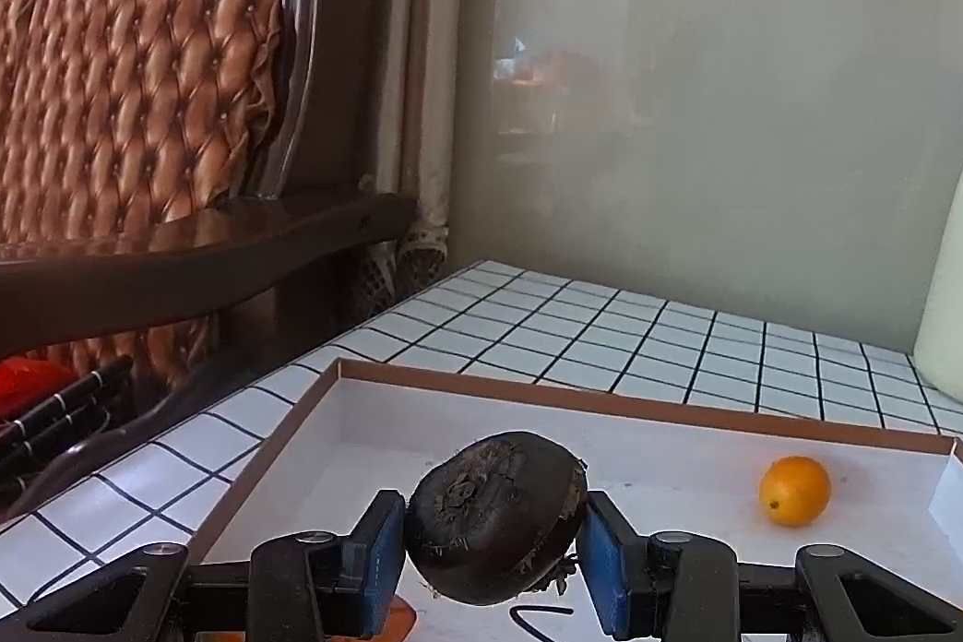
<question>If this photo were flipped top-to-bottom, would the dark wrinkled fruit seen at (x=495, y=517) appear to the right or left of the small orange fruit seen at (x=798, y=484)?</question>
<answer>Left</answer>
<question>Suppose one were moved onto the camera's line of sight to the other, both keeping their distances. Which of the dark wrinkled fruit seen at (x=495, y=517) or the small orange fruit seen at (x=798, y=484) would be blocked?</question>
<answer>The small orange fruit</answer>
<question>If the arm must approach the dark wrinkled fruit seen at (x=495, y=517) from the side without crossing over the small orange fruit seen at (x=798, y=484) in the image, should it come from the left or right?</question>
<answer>Left</answer>
